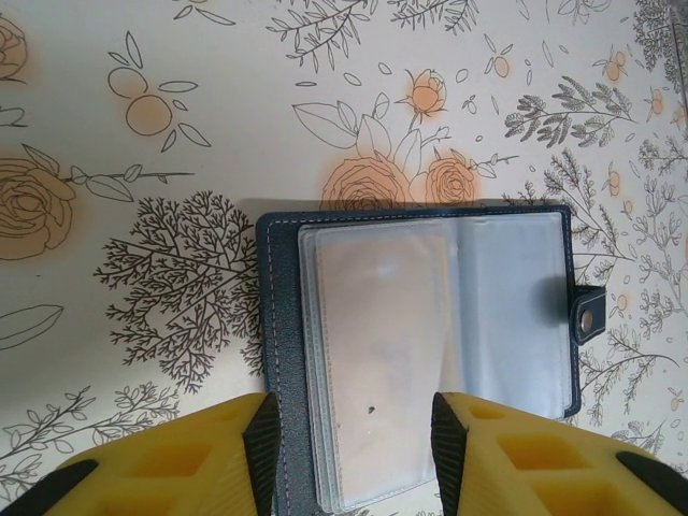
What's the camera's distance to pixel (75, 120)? 11.2 cm
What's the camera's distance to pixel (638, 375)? 24.3 cm
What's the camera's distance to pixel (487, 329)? 17.2 cm
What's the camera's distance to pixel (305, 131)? 14.4 cm
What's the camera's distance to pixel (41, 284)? 10.9 cm
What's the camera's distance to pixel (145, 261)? 12.1 cm
